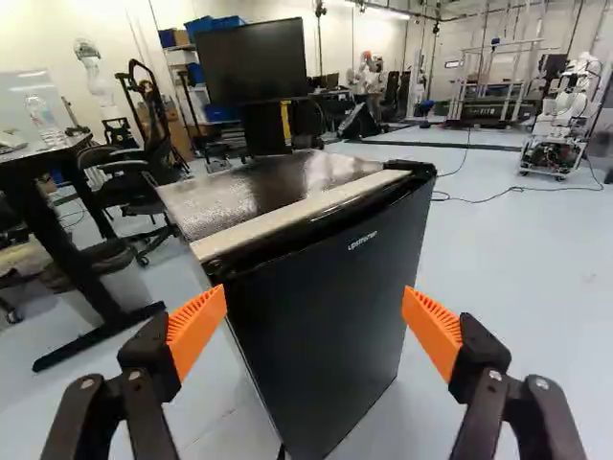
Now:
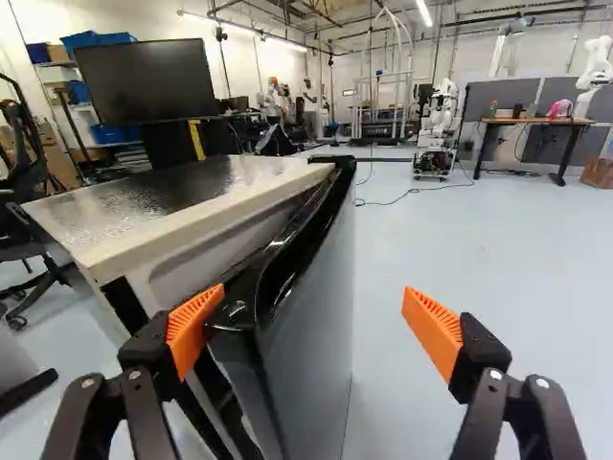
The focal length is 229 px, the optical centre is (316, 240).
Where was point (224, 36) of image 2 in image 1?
[323, 12]
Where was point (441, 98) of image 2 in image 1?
[574, 77]
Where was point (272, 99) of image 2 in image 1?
[362, 75]
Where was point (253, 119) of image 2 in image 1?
[340, 97]
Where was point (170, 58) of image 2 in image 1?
[271, 40]
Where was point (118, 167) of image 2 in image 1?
[221, 142]
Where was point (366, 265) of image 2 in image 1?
[435, 269]
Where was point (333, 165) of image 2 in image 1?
[409, 173]
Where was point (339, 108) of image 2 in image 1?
[438, 83]
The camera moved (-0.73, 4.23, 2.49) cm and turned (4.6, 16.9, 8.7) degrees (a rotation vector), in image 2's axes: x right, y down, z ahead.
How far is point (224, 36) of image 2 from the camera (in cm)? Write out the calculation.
Match in image 1: (323, 12)
Lens distortion: small
Corrected for the turn = (323, 12) rotated by (-4.6, -16.9, -8.7) degrees = (223, 41)
Disparity in y = 41 − 36 = 5 px, too small to triangulate
Depth ≈ 510.8 cm
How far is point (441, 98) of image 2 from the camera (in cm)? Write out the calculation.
Match in image 1: (574, 77)
Lens distortion: too large to triangulate
Depth ≈ 250.2 cm
